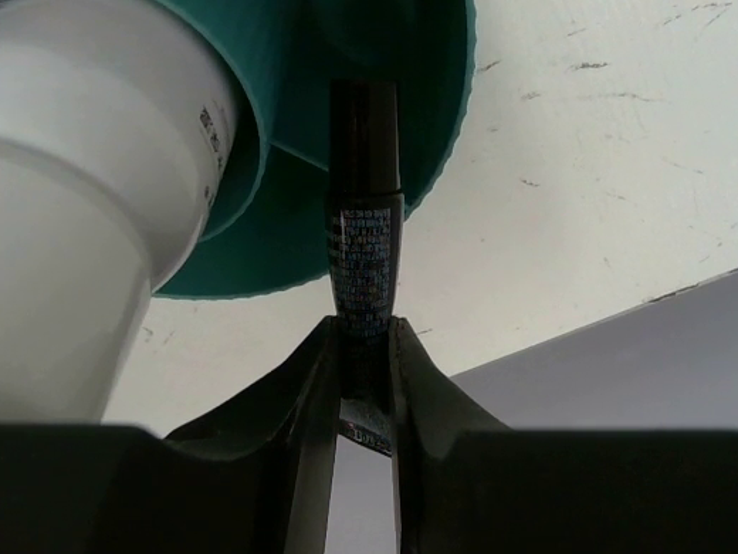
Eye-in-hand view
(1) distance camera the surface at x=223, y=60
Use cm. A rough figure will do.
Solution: 10 cm, roughly.
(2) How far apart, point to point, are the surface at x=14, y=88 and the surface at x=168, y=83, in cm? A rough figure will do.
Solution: Straight line: 2 cm.
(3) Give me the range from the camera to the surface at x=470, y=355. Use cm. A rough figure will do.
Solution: I'd say 36 cm.
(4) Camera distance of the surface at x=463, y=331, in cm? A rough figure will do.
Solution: I'd estimate 34 cm.
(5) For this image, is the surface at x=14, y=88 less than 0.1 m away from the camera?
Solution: Yep.
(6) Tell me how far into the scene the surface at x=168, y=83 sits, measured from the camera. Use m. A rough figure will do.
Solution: Somewhere near 0.08 m.
